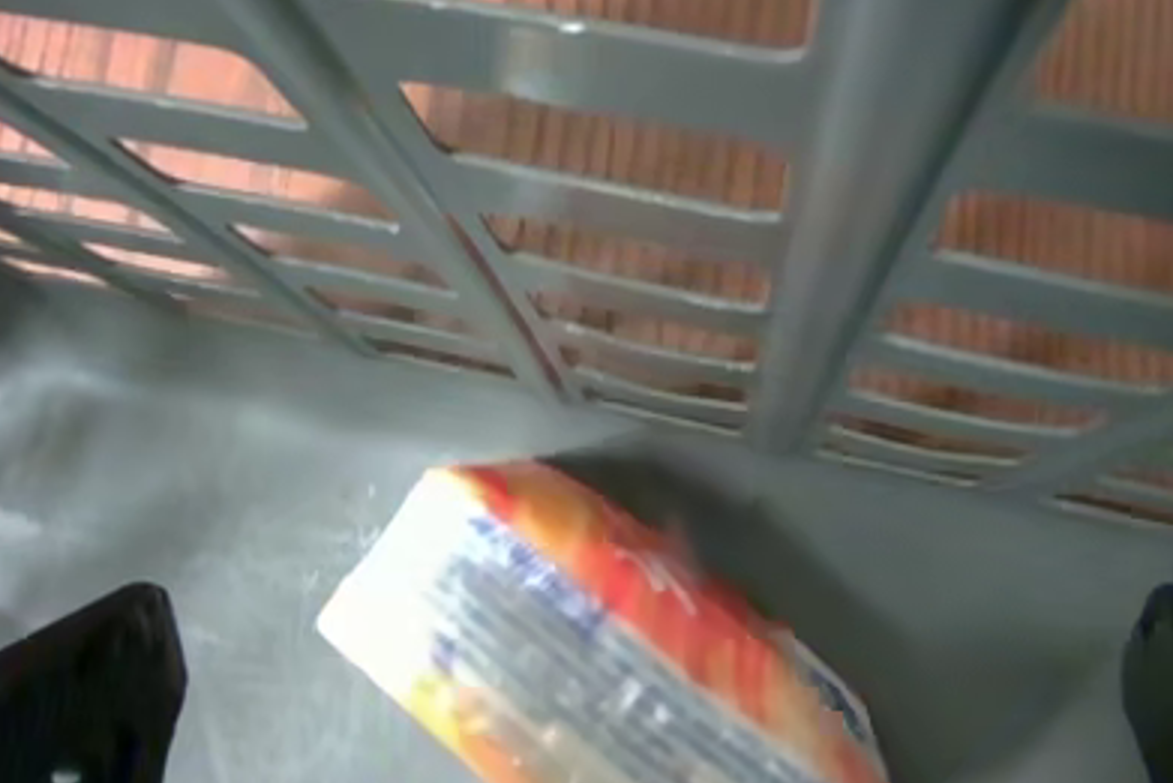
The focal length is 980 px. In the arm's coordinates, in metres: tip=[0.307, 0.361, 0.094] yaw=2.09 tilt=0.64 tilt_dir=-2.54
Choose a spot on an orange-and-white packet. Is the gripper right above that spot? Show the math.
Orange-and-white packet: pixel (592, 643)
Spot straight below the gripper: (667, 573)
Offset right in the image ≈ -0.008 m
Offset up in the image ≈ -0.007 m
Image right, in the arm's axes = (cos(yaw), sin(yaw)) = (cos(2.09), sin(2.09)) = (-0.496, 0.868)
Image up, in the arm's axes = (-sin(yaw), cos(yaw)) = (-0.868, -0.496)
Move = offset right × image right + offset up × image up = -0.008 × (-0.496, 0.868) + (-0.007) × (-0.868, -0.496) = (0.010, -0.003) m
Target = tip + move = (0.307, 0.361) + (0.010, -0.003) = (0.317, 0.358) m
Distance to move = √(0.010² + (-0.003)²) = 0.010 m
Lined up (within 0.02 m)? 0.010 < 0.02, so yes
